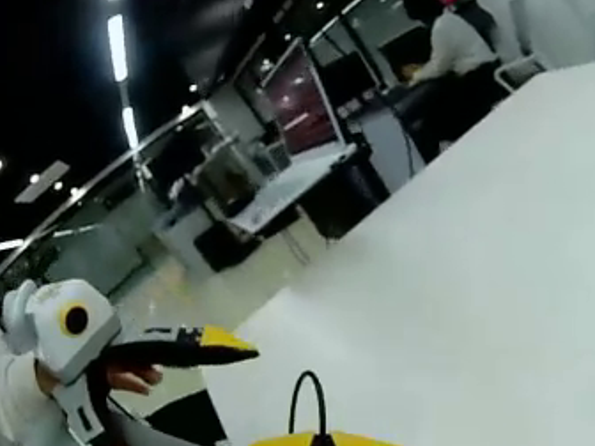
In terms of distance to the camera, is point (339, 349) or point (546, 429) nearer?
point (546, 429)

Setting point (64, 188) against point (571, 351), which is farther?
point (64, 188)

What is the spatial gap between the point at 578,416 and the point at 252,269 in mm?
3136

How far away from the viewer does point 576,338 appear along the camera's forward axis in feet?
0.696

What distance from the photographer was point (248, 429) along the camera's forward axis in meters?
0.348

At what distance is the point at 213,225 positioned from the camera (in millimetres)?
3755

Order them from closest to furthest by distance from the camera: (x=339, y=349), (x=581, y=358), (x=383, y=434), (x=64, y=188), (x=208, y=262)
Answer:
(x=581, y=358) → (x=383, y=434) → (x=339, y=349) → (x=208, y=262) → (x=64, y=188)

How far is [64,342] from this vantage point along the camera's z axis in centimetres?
23.3

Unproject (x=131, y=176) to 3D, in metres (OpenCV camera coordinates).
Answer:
(-2.092, -0.610, 4.381)

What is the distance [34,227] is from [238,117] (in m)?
3.238

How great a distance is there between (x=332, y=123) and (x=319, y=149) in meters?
0.109

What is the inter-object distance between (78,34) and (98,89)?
107.7 centimetres

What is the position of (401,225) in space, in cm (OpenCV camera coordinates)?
(16.1, 0.3, 56.8)

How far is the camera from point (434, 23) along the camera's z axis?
1830 mm

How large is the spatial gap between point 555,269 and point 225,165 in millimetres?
3866

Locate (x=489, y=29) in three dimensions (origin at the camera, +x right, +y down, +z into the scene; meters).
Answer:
(1.227, -1.303, 1.984)

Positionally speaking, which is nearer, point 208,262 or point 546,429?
point 546,429

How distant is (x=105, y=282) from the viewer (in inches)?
172.98

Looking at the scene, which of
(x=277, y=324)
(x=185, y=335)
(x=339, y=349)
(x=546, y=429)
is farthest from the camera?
(x=277, y=324)

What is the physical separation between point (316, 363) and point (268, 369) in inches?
3.03

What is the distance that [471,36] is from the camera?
1.808m

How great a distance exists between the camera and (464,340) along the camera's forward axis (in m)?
0.290

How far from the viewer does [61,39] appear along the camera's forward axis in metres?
2.303
